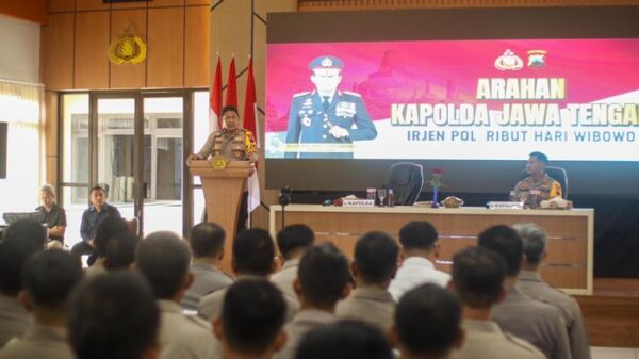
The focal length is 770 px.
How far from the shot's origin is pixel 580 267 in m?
6.61

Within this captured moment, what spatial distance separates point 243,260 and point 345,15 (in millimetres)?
5951

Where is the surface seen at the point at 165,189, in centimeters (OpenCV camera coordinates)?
(-201, 13, 1008)

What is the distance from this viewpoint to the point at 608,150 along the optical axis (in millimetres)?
7848

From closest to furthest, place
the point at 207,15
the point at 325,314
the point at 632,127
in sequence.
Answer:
1. the point at 325,314
2. the point at 632,127
3. the point at 207,15

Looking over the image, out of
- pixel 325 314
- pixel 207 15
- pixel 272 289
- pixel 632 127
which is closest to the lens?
pixel 272 289

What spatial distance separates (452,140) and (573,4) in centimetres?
201

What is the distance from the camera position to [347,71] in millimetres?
8359

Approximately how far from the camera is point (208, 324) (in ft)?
7.29

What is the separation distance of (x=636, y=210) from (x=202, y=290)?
622 cm

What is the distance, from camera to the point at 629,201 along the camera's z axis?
26.4 feet

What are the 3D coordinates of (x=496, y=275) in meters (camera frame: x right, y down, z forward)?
(0.50, 0.27, 2.19)

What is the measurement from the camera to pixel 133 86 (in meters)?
10.0

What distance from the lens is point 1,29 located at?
9.52 meters

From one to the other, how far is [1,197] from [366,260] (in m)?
8.08

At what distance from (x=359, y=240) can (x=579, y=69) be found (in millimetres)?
5822

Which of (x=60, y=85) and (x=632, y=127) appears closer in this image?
(x=632, y=127)

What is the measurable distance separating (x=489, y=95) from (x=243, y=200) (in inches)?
122

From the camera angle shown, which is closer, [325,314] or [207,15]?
[325,314]

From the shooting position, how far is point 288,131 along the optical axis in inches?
334

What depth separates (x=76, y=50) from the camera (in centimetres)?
1021

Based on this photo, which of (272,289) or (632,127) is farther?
(632,127)

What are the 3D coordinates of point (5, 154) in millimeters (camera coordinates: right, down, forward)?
(-3638, -284, 8953)
